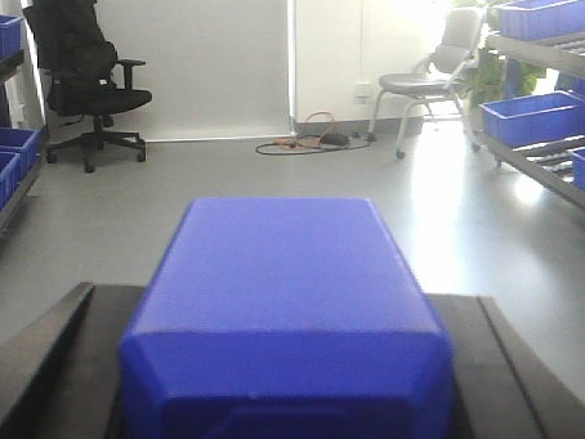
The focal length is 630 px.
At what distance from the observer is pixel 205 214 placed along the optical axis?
0.113 meters

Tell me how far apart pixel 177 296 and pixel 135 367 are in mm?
13

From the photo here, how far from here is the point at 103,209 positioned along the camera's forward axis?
118.47 inches

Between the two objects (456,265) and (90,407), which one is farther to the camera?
(456,265)

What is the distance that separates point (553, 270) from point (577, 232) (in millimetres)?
414

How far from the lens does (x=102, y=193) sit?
3.193m

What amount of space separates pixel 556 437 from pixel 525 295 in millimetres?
2301

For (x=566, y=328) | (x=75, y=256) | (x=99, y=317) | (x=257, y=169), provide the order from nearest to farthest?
(x=99, y=317) < (x=566, y=328) < (x=75, y=256) < (x=257, y=169)

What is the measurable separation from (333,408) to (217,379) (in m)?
0.013

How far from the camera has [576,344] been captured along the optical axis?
1950 mm

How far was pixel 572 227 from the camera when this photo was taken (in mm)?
2763

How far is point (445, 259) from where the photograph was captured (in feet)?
8.460

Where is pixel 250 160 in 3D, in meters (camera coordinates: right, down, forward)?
(-0.246, -0.349, 3.745)

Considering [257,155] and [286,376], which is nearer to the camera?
[286,376]

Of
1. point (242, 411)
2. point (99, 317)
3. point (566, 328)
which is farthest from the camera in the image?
point (566, 328)

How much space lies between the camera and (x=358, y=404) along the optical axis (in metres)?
0.071

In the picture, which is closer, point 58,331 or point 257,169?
point 58,331

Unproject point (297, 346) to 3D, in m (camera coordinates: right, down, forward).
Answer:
(0.001, 0.015, 0.076)

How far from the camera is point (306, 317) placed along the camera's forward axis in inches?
3.16

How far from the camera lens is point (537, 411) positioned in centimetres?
7.9

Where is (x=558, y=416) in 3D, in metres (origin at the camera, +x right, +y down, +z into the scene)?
(0.031, 0.023, 0.078)

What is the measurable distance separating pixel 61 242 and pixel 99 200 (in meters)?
0.540
